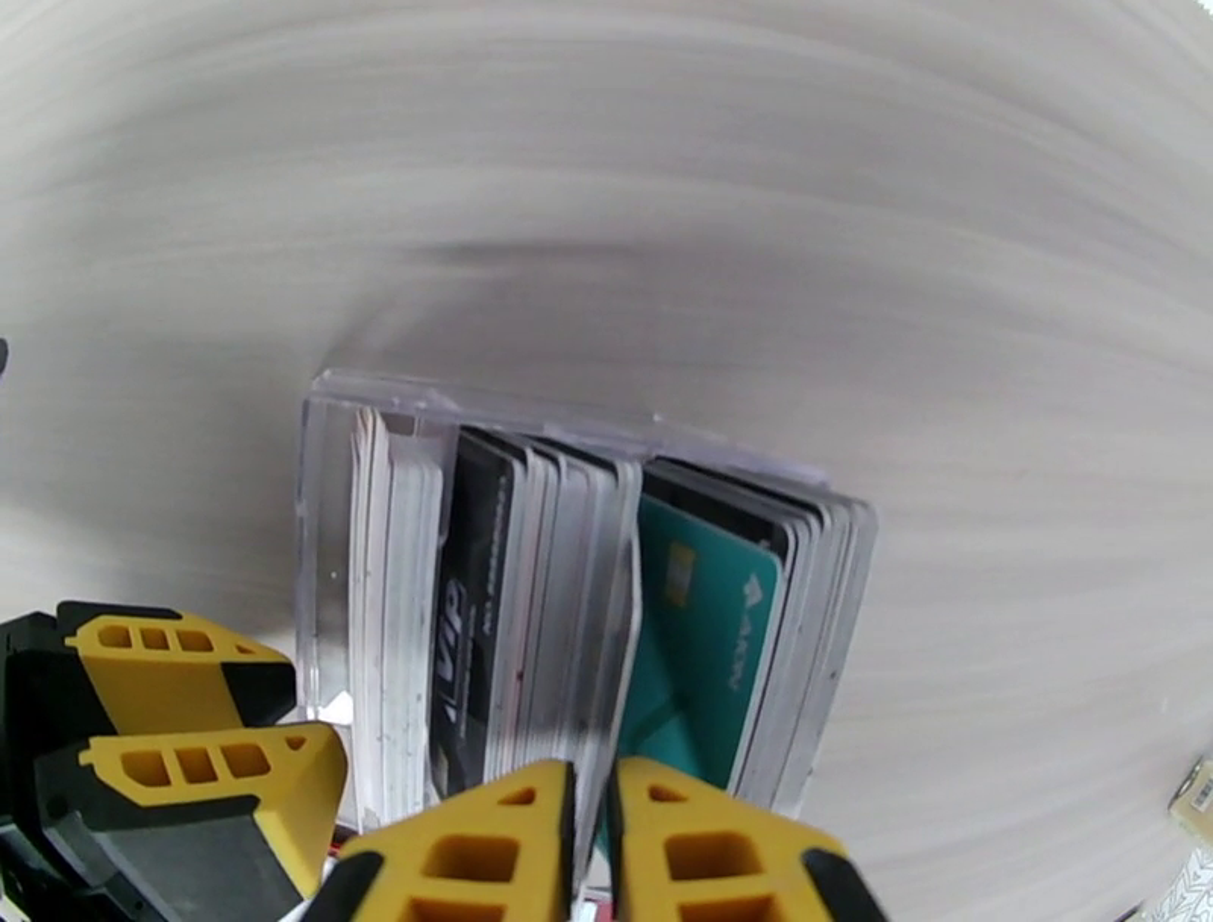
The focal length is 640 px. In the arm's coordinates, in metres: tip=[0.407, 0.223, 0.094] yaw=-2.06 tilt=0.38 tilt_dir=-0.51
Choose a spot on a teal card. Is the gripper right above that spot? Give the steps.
Teal card: pixel (707, 652)
Going straight down, the gripper lands at: (615, 751)
Offset right in the image ≈ 0.014 m
Offset up in the image ≈ 0.021 m
Image right, in the arm's axes = (cos(yaw), sin(yaw)) = (cos(-2.06), sin(-2.06)) = (-0.470, -0.883)
Image up, in the arm's axes = (-sin(yaw), cos(yaw)) = (0.883, -0.470)
Move = offset right * image right + offset up * image up = 0.014 * (-0.470, -0.883) + 0.021 * (0.883, -0.470) = (0.012, -0.022) m
Target = tip + move = (0.407, 0.223) + (0.012, -0.022) = (0.419, 0.201) m
Distance to move = sqrt(0.012^2 + (-0.022)^2) = 0.025 m
Lined up (within 0.02 m)? 0.025 >= 0.02, so no
